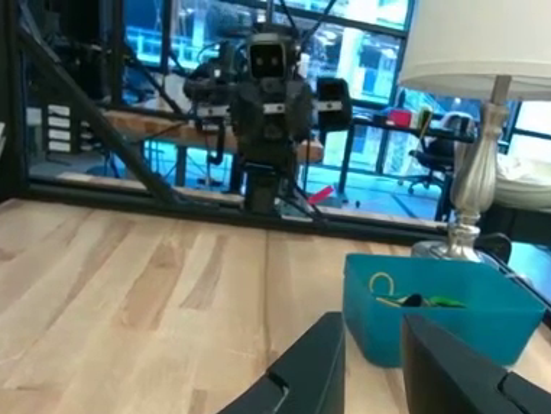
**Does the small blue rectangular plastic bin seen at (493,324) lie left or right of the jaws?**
Right, as far as I can tell.

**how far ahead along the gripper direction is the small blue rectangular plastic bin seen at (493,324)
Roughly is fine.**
30 cm in the pointing direction.

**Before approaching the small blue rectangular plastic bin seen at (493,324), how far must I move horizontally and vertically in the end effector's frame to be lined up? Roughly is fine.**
The gripper should go 13 cm to the right and 16 cm down.

